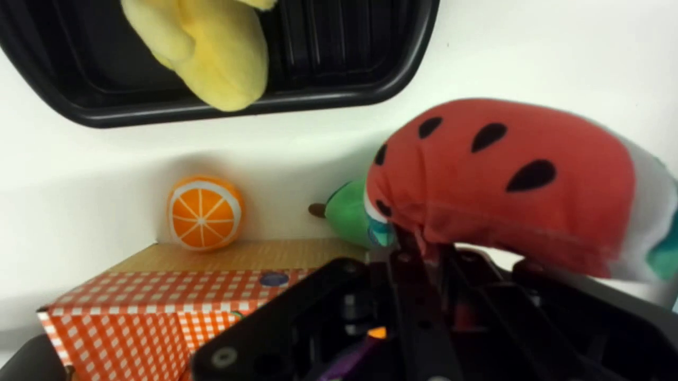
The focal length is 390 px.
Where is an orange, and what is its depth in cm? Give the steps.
Pixel: (205, 200)
Opposite edges: (167, 213), (242, 213)
Size in the image = 242 − 167 = 75 px
True size ≈ 5.0 cm
Depth = focal length × true size ÷ size in the image = 390 × 5.0 ÷ 75 = 26.0 cm
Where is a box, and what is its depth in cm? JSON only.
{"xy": [128, 324], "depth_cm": 29.5}
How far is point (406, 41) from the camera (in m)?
0.231
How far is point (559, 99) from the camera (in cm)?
28.0
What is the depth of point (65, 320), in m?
0.240
